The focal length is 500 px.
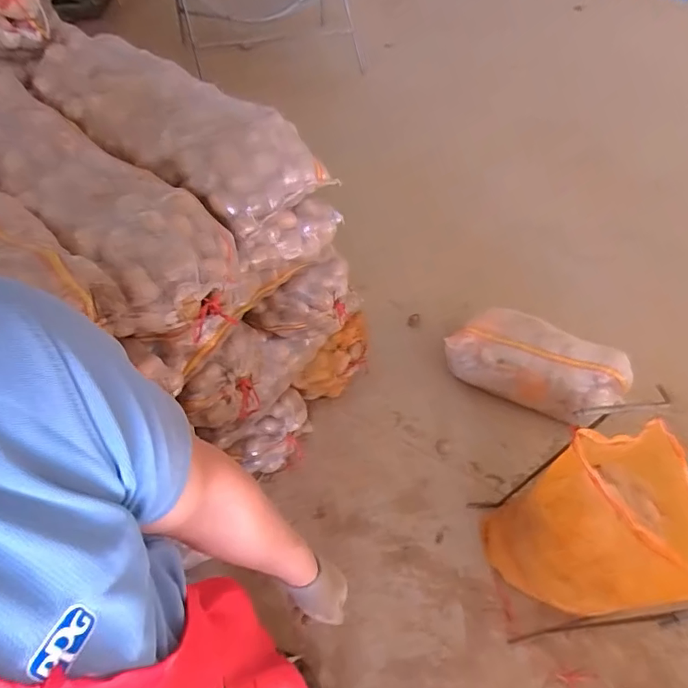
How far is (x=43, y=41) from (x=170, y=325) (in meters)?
0.797

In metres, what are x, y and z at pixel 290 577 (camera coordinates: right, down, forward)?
(-0.065, 0.282, 0.600)

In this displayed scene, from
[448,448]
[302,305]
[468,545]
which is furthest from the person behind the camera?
[448,448]

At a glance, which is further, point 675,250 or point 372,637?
point 675,250

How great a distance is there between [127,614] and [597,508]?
3.220 feet

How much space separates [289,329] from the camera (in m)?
1.385

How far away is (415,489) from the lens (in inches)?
61.86

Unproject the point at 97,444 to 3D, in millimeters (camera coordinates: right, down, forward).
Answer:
(-123, 50, 247)

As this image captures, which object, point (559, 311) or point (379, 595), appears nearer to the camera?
point (379, 595)

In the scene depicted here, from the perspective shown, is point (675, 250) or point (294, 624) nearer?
point (294, 624)

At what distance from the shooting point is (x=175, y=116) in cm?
106.8

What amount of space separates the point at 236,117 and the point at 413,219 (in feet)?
3.108

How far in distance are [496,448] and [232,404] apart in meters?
0.913

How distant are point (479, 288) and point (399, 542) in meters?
1.048

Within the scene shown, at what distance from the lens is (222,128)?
1.118 m

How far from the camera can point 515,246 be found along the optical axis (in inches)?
76.75

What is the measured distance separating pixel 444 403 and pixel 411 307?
1.600ft

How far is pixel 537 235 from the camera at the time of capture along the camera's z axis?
1.924m

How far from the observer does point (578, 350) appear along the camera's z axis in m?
1.609

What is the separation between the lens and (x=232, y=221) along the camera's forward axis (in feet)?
3.388

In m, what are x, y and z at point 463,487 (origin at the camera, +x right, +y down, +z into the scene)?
(0.377, 0.453, 1.572)

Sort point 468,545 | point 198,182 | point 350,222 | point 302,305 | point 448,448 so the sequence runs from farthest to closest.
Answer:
1. point 350,222
2. point 448,448
3. point 468,545
4. point 302,305
5. point 198,182

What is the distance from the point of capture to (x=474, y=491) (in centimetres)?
156.0
